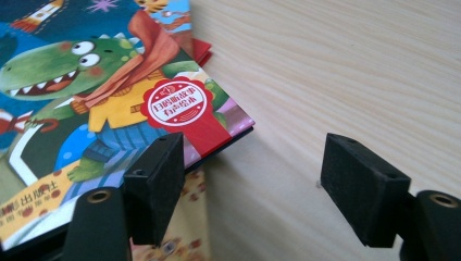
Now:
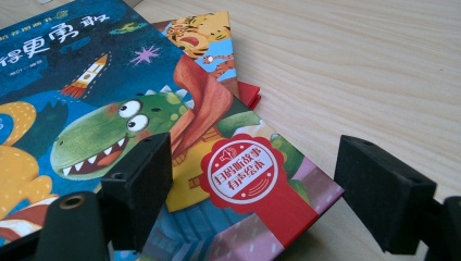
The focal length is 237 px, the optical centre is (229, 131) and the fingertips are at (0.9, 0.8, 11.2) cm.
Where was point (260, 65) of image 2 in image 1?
[213, 29]
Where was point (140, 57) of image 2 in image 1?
[98, 5]
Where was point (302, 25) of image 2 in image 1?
[253, 0]
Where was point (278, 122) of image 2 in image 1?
[225, 74]
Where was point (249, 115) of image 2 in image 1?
[191, 64]
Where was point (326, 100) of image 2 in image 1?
[266, 60]
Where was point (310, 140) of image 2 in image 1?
[249, 89]
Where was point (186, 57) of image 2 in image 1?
[142, 11]
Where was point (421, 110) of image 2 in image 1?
[335, 71]
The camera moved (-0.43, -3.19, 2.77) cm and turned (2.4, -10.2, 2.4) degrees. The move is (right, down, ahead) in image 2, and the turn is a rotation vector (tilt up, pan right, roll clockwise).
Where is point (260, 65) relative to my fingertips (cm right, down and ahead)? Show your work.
Match in image 1: (213, 29)
Lens distortion: small
Without the rotation = (213, 29) rotated by (-2.4, 10.2, -2.4) degrees = (251, 40)
Parallax in y = 40 - 65 = -25 px
Pixels from centre = 40 - 131 = -91 px
Depth = (focal length * move down - pixels from centre * move ahead) / parallax = (237 * (-3.19) - (-91) * 2.77) / (-25) = (-756.03 - (-252.07)) / (-25) = -503.96 / (-25) = 20.2 cm
Right of the camera = (x - centre x) * depth / focal length = (260 - 229) * 20.2 / 237 = 2.6 cm
Down from the camera = (y - centre y) * depth / focal length = (65 - 131) * 20.2 / 237 = -5.6 cm
From the fingertips = (right, down, depth) - fingertips = (2.6, -5.6, 20.2) - (0.9, 0.8, 11.2) = (1.7, -6.4, 9.0) cm
Would the fingertips close on that exact spot? no
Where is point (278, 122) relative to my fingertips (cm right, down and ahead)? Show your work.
Match in image 1: (225, 74)
Lens distortion: small
Without the rotation = (225, 74) rotated by (-2.4, 10.2, -2.4) degrees = (265, 83)
Parallax in y = 83 - 122 = -39 px
Pixels from centre = 83 - 131 = -48 px
Depth = (focal length * move down - pixels from centre * move ahead) / parallax = (237 * (-3.19) - (-48) * 2.77) / (-39) = (-756.03 - (-132.96)) / (-39) = -623.07 / (-39) = 16.0 cm
Right of the camera = (x - centre x) * depth / focal length = (278 - 229) * 16.0 / 237 = 3.3 cm
Down from the camera = (y - centre y) * depth / focal length = (122 - 131) * 16.0 / 237 = -0.6 cm
From the fingertips = (right, down, depth) - fingertips = (3.3, -0.6, 16.0) - (0.9, 0.8, 11.2) = (2.4, -1.4, 4.8) cm
Would the fingertips close on that exact spot? no
